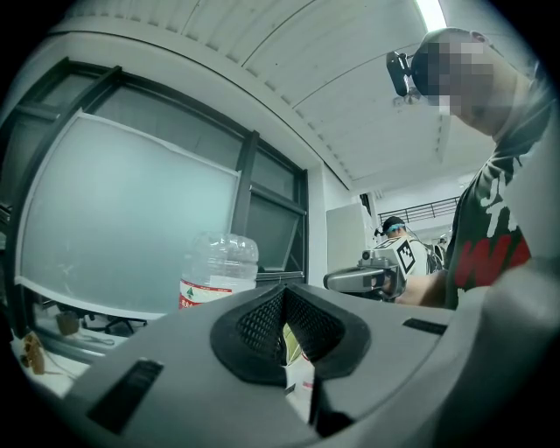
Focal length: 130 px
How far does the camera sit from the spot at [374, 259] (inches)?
That's 9 inches.
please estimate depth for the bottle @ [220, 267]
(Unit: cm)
Its depth is about 36 centimetres.
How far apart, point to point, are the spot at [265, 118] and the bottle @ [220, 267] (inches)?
The distance is about 56 inches.
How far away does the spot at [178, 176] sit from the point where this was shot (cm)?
It's roughly 84 centimetres from the lens.
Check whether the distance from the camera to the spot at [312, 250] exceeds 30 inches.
Yes
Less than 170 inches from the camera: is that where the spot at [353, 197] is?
Yes
